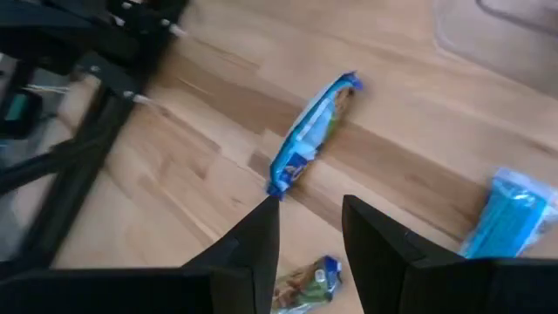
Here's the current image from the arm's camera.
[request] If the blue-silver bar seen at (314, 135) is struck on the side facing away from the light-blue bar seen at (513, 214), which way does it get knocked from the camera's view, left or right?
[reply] right
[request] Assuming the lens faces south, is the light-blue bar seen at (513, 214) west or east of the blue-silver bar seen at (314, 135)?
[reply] west
